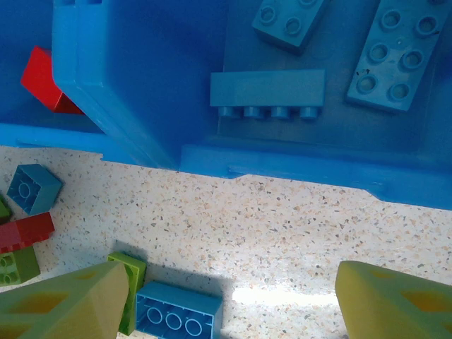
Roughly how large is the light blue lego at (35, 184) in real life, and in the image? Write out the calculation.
Real span ≈ 3.9 cm
Opposite edges: (24, 209), (43, 167)
Apparent span = √((43 − 24)² + (209 − 167)²) = 46 px
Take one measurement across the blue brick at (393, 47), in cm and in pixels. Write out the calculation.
Real span ≈ 3.2 cm
Opposite edges: (367, 38), (428, 61)
Apparent span = √((428 − 367)² + (61 − 38)²) = 65 px
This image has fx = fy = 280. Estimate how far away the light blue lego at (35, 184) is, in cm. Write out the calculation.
Distance = focal length × real span / apparent span = 280 × 3.9 / 46 = 23.7 cm
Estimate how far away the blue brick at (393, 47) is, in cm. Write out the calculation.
Distance = focal length × real span / apparent span = 280 × 3.2 / 65 = 13.8 cm
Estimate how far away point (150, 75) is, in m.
0.115
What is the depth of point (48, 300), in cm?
7.1
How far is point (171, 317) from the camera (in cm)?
20.6
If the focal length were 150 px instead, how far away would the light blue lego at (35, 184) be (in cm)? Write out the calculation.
Distance = focal length × real span / apparent span = 150 × 3.9 / 46 = 12.7 cm
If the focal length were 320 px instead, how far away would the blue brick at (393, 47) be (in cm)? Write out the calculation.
Distance = focal length × real span / apparent span = 320 × 3.2 / 65 = 15.8 cm
